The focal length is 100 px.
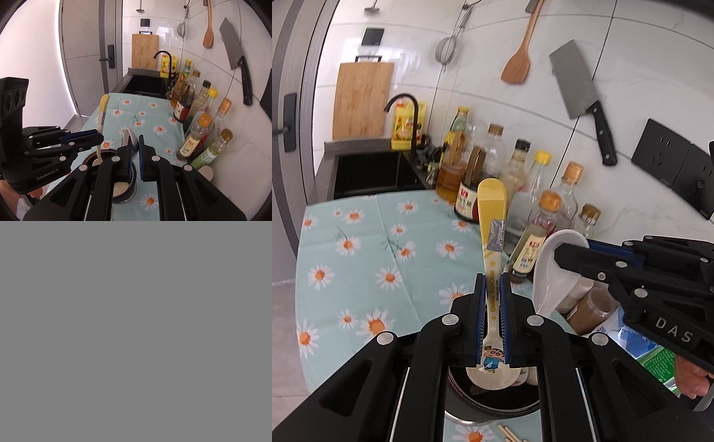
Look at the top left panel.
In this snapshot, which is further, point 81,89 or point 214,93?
point 81,89

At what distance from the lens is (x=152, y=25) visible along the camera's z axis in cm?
70.5

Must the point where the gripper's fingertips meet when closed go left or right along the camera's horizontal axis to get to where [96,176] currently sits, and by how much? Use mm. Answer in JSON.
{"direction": "left", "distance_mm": 31}

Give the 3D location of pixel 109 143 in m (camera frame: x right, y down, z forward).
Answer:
(-0.100, 0.122, 0.394)

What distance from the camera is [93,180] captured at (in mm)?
64

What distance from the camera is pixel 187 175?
0.186ft

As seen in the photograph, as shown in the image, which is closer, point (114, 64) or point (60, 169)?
point (60, 169)

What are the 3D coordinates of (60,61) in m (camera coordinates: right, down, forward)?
(-1.092, -0.746, 1.096)

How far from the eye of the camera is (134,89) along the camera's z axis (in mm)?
1073

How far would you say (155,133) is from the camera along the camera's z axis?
43.9 centimetres

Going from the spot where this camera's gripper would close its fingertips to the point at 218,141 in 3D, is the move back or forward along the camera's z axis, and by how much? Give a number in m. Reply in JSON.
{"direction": "forward", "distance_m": 0.064}

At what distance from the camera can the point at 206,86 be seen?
300mm

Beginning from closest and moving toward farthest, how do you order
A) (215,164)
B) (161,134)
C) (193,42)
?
(215,164)
(161,134)
(193,42)

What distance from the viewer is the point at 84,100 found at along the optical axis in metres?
1.499

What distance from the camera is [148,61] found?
936mm

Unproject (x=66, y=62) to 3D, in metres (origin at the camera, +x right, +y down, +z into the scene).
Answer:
(-0.971, -0.713, 1.114)

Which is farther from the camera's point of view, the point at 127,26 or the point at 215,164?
the point at 127,26

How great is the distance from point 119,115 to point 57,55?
1.405 m

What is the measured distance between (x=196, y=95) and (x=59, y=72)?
5.456ft

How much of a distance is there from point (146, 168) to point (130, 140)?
4.3 cm

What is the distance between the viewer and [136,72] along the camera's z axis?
1024 mm

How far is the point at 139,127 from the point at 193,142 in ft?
0.825

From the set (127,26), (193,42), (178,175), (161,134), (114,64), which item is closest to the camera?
(178,175)

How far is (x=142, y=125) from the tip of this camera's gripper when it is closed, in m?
0.349

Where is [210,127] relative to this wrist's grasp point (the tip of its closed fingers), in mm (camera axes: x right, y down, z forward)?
(210, 6, 106)

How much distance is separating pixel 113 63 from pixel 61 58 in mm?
830

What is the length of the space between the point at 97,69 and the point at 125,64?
0.380 metres
